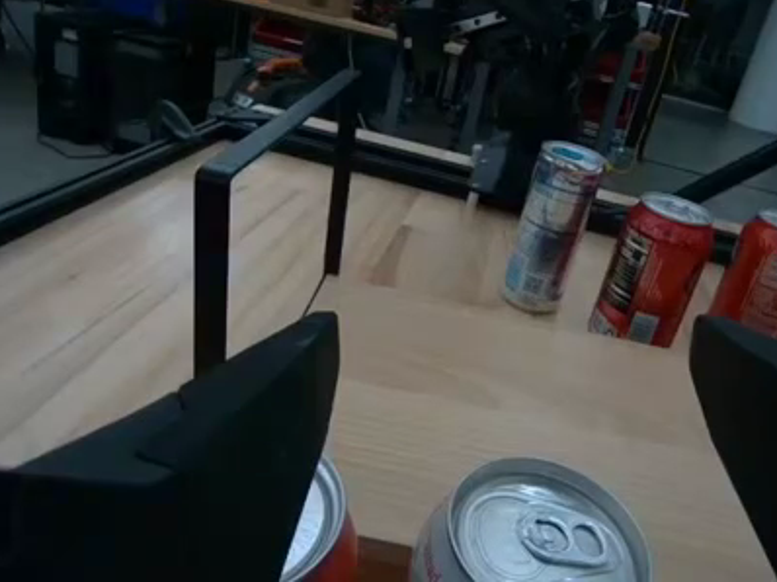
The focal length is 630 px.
If the arm picks up the red can located at <664, 247> and sets it down on the silver can located at <530, 524>, is its sideways motion in the image leftward?
Options: no | yes
yes
When painting this scene from back to front, would the silver can located at <530, 524> be painted after the red can located at <664, 247>?
Options: yes | no
yes
Scanning the photo from right to left, which object comes up first: the red can located at <664, 247> or the silver can located at <530, 524>?
Options: the red can | the silver can
the red can
